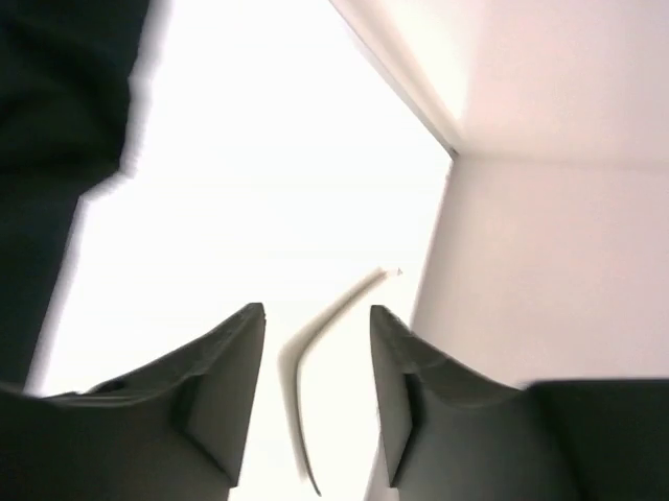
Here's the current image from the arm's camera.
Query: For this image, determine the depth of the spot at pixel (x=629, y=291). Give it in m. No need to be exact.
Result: 0.53 meters
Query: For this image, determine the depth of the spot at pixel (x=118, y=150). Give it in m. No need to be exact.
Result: 0.23 meters
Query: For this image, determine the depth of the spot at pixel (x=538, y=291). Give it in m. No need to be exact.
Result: 0.60 meters
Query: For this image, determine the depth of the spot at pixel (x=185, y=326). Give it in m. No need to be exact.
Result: 0.29 meters
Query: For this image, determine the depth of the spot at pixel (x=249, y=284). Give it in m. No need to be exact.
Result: 0.34 meters
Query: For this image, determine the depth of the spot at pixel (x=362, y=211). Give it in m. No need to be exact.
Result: 0.47 meters
